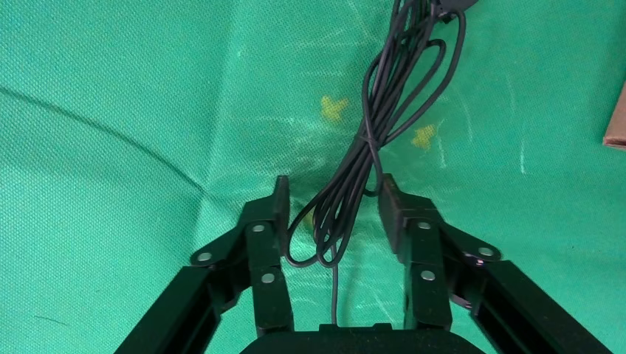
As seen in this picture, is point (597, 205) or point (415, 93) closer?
point (415, 93)

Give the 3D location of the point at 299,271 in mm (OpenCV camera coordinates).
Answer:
(-9, 53, 186)

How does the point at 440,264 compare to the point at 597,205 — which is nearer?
the point at 440,264

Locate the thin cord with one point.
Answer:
[376, 125]

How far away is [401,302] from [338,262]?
0.06 meters

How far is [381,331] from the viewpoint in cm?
7.2

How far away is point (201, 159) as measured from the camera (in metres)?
0.16

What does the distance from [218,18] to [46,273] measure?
0.492 feet

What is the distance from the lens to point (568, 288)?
23.4 centimetres

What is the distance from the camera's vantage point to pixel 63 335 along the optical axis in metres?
0.17

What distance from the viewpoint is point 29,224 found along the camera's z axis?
0.496 feet

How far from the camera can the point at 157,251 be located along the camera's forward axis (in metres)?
0.17

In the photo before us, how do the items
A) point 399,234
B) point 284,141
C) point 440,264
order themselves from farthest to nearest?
point 284,141
point 399,234
point 440,264

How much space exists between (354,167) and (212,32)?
0.09 meters

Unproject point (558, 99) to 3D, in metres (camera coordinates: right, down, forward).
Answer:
(0.148, -0.049, 0.193)

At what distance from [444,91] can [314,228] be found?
10.4 cm

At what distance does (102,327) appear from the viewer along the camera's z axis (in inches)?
6.73

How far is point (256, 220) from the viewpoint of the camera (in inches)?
4.82
